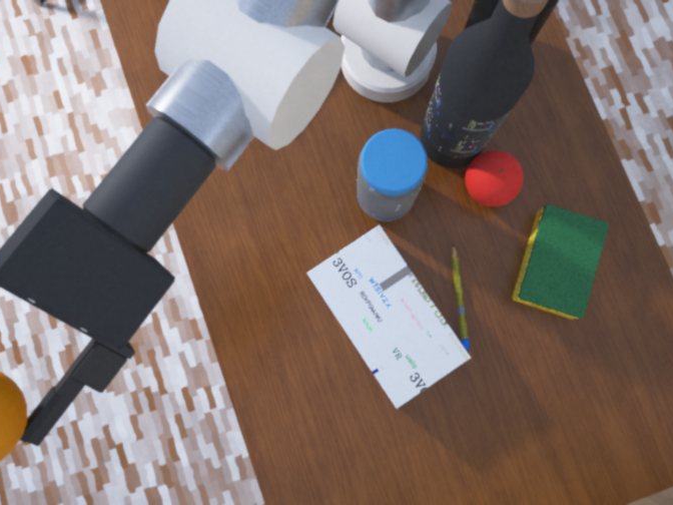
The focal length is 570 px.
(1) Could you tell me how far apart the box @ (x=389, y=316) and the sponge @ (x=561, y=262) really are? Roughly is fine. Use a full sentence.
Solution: The 3D distance between the box @ (x=389, y=316) and the sponge @ (x=561, y=262) comes to 0.20 meters.
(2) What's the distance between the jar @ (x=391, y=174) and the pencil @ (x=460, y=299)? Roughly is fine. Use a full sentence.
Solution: The real-world distance between the jar @ (x=391, y=174) and the pencil @ (x=460, y=299) is approximately 0.19 meters.
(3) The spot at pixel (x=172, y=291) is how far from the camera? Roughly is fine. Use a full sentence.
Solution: The camera's distance to the spot at pixel (x=172, y=291) comes out to 1.42 meters.
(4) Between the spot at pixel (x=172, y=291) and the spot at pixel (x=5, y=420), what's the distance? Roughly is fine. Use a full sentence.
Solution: The spot at pixel (x=5, y=420) lies at a distance from the spot at pixel (x=172, y=291) of about 1.11 meters.
